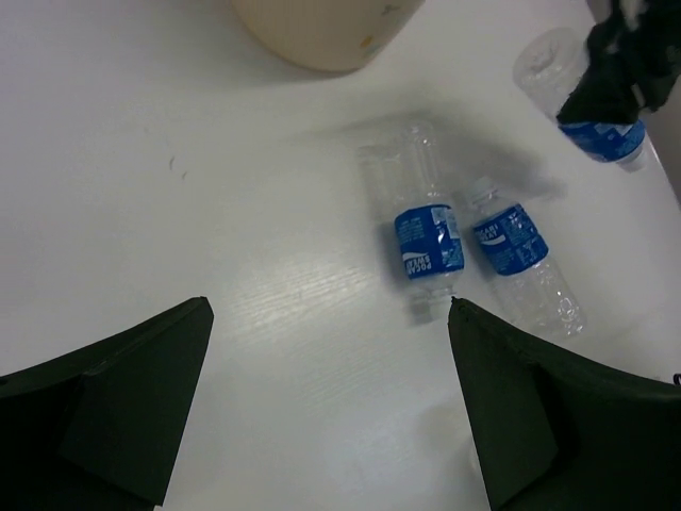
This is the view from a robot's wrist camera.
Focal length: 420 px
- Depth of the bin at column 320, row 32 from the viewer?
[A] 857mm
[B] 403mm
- B
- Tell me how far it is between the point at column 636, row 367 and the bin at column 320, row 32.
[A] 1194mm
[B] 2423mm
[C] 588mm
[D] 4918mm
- C
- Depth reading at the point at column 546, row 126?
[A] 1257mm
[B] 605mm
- B
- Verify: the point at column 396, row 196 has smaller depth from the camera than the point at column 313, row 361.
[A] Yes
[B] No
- B
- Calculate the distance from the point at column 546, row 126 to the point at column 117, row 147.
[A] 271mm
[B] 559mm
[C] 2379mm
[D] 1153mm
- B
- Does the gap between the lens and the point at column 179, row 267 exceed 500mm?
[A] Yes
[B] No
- B
